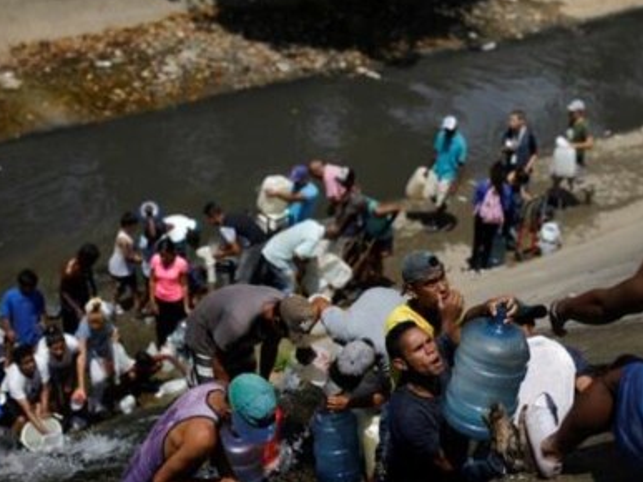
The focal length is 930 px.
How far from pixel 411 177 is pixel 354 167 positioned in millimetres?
1001

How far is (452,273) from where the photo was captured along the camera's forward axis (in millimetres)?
11742

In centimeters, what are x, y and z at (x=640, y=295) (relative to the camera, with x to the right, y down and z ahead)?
(127, 22, 361)

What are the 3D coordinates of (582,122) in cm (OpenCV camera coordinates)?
(402, -183, 1405)

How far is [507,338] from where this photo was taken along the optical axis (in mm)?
4861

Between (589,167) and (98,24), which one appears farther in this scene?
(98,24)

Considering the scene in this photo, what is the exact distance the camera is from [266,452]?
244 inches

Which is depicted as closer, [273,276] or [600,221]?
[273,276]

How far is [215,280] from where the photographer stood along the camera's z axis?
1100 cm

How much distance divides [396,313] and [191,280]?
497 centimetres

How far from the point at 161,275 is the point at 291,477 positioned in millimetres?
3821

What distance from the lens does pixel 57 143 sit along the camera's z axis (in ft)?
53.4

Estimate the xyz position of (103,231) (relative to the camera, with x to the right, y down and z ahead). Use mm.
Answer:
(-3131, -134, 13662)

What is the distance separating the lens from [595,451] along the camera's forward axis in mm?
4671

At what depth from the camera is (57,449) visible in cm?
808

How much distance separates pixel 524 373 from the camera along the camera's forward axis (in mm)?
4902

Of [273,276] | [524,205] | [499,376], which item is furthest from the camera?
[524,205]

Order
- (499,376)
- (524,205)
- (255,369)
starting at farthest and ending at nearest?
(524,205) > (255,369) > (499,376)

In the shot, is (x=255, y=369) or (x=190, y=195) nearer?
(x=255, y=369)

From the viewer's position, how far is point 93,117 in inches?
668

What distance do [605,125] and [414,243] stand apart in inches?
279

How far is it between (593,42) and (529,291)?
47.3 ft

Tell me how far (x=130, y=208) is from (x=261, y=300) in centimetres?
793
